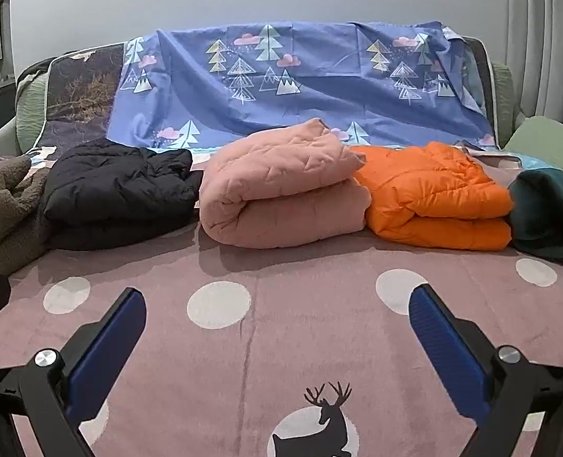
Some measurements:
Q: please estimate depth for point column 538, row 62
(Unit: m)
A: 0.881 m
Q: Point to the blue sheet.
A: column 295, row 79
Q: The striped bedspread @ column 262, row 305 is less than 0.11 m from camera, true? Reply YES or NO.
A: There isn't a striped bedspread in this view.
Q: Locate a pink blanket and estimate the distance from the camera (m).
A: column 233, row 359, 0.272 m
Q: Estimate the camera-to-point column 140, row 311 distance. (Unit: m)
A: 0.112 m
